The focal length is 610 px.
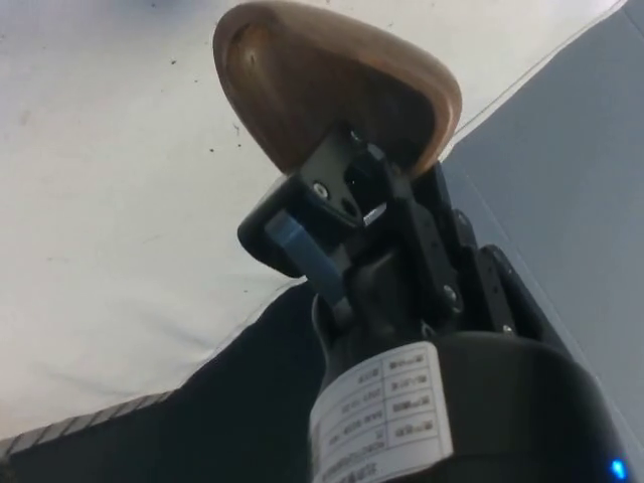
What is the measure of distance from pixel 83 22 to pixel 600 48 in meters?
1.011

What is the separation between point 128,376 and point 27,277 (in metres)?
0.403

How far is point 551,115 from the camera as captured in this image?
3.727ft

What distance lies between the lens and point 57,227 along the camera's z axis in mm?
399

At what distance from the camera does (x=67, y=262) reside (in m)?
0.446

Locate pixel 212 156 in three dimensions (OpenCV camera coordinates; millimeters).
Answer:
(-74, -64, 409)

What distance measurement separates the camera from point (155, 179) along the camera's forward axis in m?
0.402

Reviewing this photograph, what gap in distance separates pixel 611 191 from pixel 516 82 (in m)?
0.653

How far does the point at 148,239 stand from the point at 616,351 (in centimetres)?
96.4

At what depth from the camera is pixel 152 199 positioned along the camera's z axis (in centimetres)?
42.4

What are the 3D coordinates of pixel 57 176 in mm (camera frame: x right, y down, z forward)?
(-151, -43, 350)

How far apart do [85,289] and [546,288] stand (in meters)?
0.948

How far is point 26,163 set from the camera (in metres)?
0.326

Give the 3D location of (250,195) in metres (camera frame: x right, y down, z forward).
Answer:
(-0.060, -0.046, 0.491)

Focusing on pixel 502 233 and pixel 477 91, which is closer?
pixel 477 91

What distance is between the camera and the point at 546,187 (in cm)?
117.1

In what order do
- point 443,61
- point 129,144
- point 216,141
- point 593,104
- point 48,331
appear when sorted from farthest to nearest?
point 593,104
point 48,331
point 443,61
point 216,141
point 129,144

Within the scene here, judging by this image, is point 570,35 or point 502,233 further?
point 502,233

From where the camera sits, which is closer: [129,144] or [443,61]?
[129,144]

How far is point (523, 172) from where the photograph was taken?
1196 mm

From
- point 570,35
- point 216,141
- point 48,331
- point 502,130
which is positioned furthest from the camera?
point 502,130

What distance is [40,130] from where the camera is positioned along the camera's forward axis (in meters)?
0.309

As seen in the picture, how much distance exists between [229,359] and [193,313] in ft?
1.205
